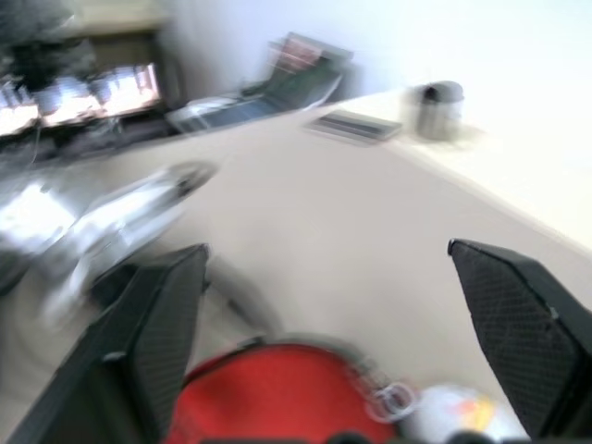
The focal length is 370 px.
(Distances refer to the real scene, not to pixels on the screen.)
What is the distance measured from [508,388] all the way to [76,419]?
3.24 inches

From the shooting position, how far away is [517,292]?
0.243 feet

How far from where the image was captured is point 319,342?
0.304 meters

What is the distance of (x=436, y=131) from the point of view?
666mm

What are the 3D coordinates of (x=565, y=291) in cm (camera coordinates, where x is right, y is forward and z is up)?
(5.3, 7.0, -1.4)

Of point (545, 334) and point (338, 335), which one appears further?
point (338, 335)

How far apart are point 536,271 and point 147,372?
0.079m

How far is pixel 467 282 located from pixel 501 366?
0.023 meters

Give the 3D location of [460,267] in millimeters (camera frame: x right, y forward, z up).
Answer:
(47, 101, -13)

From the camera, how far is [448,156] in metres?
0.597

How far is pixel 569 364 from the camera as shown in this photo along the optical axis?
0.199 feet

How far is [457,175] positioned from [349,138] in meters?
0.200

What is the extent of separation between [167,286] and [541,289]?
0.074 meters

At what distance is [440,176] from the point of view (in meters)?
0.543

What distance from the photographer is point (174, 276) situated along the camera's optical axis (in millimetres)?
79

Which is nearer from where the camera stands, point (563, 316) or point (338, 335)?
point (563, 316)

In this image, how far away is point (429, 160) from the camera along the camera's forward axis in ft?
1.923

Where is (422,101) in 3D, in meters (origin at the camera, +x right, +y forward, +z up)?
(0.241, 0.662, 0.220)

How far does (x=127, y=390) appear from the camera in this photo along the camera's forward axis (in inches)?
2.43

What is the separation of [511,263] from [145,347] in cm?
7.6
